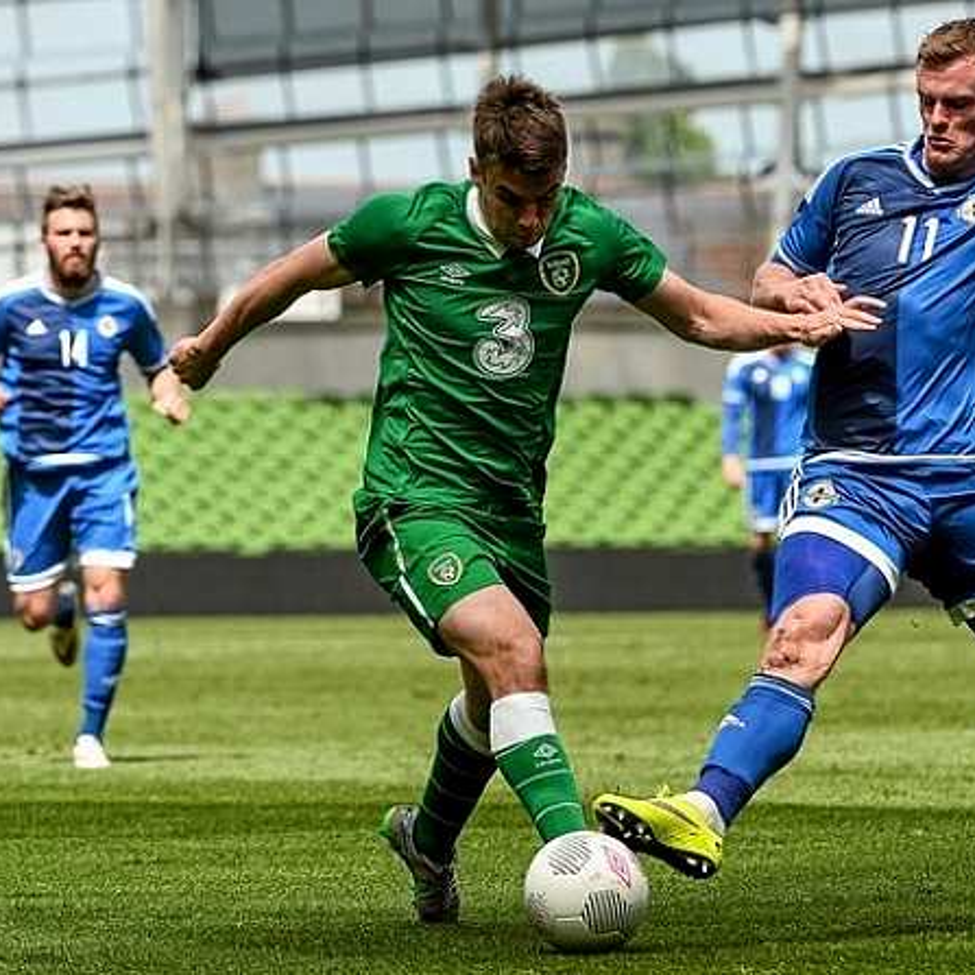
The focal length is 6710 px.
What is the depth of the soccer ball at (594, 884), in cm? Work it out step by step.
Edge pixels: (523, 891), (651, 891)
Actual span ~ 26.8 cm
Span in pixels = 651 - 523 = 128 px
Distance from the camera = focal length * actual span / span in pixels = 6710 * 26.8 / 128 = 1404.9 cm
